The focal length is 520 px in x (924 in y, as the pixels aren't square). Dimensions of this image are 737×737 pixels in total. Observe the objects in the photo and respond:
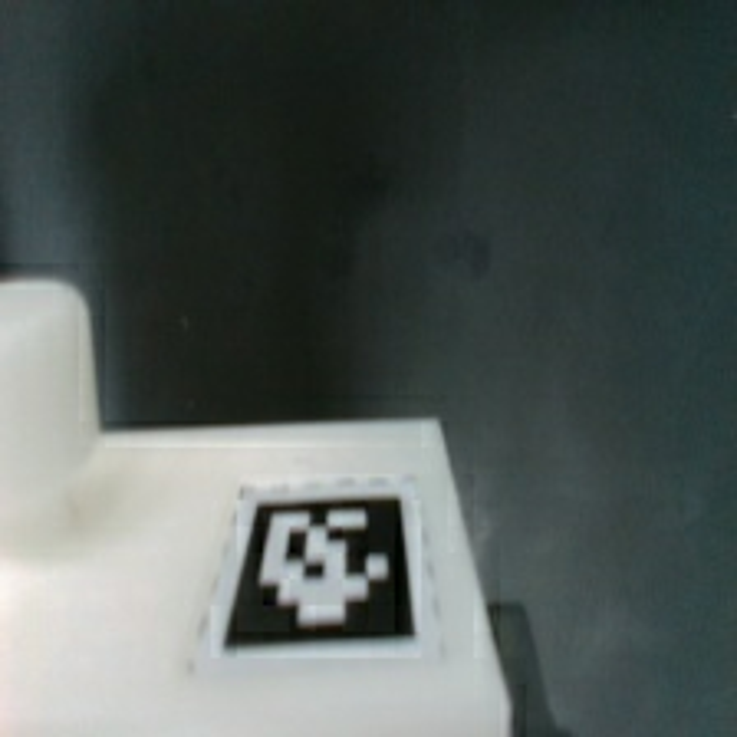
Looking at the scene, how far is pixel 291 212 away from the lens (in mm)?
129

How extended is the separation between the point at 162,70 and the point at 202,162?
0.014m

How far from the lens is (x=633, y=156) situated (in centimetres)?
12.8

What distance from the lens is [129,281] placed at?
5.14 inches

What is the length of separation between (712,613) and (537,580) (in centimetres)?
5.2

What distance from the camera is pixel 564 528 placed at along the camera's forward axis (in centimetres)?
14.6

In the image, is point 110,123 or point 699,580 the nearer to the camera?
point 110,123

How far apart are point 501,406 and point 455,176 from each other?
3.7cm

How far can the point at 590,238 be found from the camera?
0.132m

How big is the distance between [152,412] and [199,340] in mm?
17

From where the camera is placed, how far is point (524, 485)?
0.143m

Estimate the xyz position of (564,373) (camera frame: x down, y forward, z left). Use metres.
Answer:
(0.002, 0.138, -0.050)

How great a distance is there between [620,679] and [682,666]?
0.019 meters

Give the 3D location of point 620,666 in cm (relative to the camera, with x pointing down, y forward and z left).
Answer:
(5.0, 15.4, -7.3)

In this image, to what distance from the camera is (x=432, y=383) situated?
0.137 metres

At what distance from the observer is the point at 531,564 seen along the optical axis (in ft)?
0.484

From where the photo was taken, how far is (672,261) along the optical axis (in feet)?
0.437

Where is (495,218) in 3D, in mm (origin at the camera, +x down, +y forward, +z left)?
(-20, 130, -30)

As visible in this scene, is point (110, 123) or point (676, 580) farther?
point (676, 580)

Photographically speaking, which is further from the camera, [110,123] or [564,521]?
[564,521]

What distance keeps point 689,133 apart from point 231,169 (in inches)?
4.41
